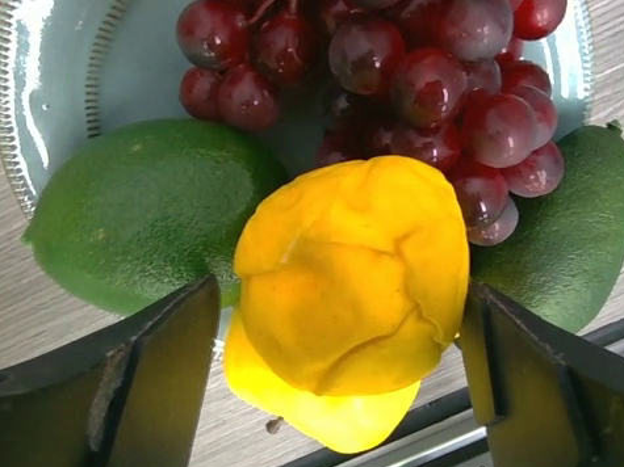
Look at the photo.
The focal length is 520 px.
which nearer the grey plate near (71, 34) or the point at (99, 465) - The point at (99, 465)
which nearer the round yellow citrus near (334, 408) or the point at (449, 379) - The round yellow citrus near (334, 408)
which nearer the point at (230, 206) or the point at (312, 336) - The point at (312, 336)
which nearer the point at (549, 373) or the point at (352, 423) - The point at (549, 373)
range the grey plate near (71, 34) to the round yellow citrus near (334, 408) - 15 cm
depth to the point at (185, 312) - 12 cm
real distance the point at (185, 312) to the point at (549, 373) - 8 cm
